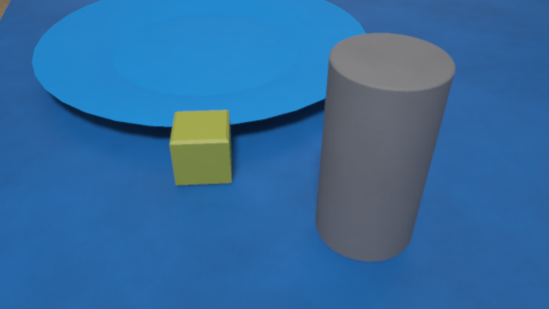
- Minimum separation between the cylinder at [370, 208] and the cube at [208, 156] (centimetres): 4.9
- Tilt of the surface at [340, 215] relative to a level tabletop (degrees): 90
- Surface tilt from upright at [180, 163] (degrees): 0
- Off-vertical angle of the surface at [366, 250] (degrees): 0
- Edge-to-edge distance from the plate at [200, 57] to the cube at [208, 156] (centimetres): 0.4
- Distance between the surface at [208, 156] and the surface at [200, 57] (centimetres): 14.4
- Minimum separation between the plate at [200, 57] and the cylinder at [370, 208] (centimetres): 6.1
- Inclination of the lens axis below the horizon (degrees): 38
